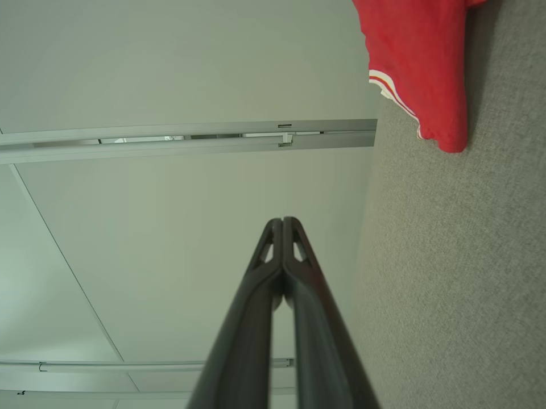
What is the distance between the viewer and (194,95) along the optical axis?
1.380 feet

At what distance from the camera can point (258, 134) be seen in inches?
17.66

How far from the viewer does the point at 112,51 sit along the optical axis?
1.282 ft

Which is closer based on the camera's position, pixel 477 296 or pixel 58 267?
pixel 477 296

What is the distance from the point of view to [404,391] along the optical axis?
0.268m

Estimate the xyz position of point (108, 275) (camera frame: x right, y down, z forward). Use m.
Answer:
(-0.339, 0.147, 0.575)

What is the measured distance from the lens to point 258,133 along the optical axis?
0.448 metres

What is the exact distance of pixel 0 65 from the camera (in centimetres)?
39.1

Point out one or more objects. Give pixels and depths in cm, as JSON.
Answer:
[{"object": "garment", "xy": [416, 63], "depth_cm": 16.6}]

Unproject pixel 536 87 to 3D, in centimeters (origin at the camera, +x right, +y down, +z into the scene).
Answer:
(11.4, -5.1, 11.7)

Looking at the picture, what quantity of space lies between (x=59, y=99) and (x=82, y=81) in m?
0.049

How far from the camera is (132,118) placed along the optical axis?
432 millimetres

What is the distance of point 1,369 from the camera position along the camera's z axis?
28.79 inches

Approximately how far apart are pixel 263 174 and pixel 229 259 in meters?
0.193

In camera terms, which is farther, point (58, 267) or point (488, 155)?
point (58, 267)

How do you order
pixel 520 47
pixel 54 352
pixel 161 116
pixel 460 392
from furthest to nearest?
pixel 54 352
pixel 161 116
pixel 460 392
pixel 520 47

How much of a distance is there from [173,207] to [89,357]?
0.523 meters

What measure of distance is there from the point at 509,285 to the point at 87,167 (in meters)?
0.552
